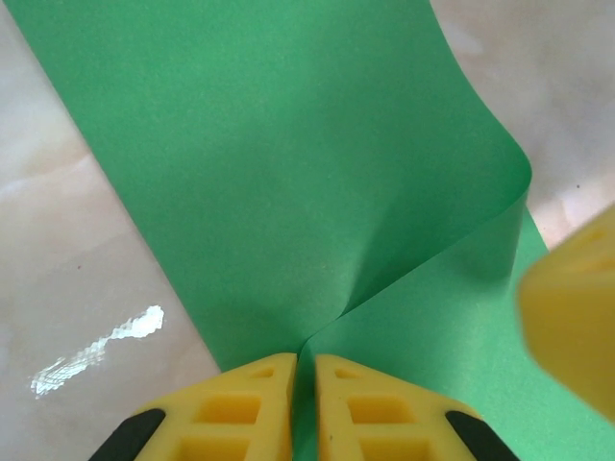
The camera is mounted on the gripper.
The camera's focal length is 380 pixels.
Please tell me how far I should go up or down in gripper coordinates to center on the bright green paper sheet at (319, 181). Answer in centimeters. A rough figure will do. Up by 4 centimeters.
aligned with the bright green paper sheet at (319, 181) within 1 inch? No.
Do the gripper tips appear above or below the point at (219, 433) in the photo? Above.
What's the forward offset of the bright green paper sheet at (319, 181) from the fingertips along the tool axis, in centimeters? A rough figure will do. Around 2 centimeters.
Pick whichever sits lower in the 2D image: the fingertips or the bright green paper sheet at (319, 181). The fingertips.
